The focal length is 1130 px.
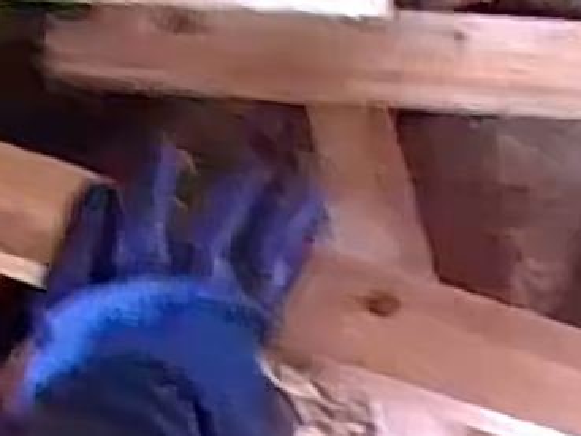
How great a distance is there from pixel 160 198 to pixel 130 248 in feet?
0.102

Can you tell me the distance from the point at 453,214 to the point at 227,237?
0.171m

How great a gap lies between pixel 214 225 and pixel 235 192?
23 mm

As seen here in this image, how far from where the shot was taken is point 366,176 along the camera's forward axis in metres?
0.578

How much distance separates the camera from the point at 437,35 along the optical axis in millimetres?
612

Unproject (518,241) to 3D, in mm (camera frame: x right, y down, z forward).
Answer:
(120, 12, 588)

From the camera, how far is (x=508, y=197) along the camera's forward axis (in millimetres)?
604

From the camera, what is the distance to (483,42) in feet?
1.999

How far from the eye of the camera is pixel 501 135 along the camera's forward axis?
2.046 feet

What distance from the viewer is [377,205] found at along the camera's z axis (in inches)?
22.48

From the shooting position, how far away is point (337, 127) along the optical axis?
58.9 cm

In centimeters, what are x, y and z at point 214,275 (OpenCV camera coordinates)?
(-2.9, 2.2, 44.4)

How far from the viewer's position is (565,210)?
60.4 centimetres

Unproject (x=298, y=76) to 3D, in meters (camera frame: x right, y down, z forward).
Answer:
(0.004, -0.072, 0.585)

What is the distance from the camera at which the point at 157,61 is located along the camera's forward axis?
586 millimetres
